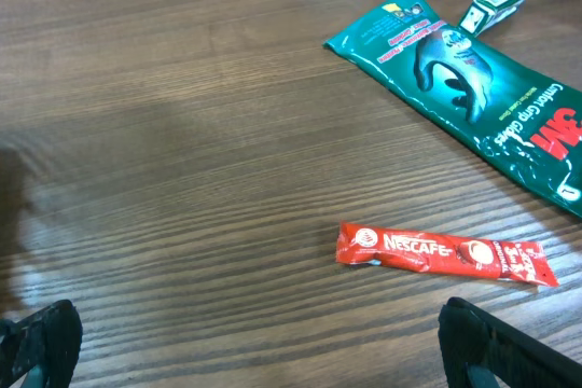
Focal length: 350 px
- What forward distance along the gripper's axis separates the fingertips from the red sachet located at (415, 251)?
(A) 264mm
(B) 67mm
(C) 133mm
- C
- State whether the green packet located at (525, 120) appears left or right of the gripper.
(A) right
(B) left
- A
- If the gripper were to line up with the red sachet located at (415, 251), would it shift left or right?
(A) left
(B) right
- B
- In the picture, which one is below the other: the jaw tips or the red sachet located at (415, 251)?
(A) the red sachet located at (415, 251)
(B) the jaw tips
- B
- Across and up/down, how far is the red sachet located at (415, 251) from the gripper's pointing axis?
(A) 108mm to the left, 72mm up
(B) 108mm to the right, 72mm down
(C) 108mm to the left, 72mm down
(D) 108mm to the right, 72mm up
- B
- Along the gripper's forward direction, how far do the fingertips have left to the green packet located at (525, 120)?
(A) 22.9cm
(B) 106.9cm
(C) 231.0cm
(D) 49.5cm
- A
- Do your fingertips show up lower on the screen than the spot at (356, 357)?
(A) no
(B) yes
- A
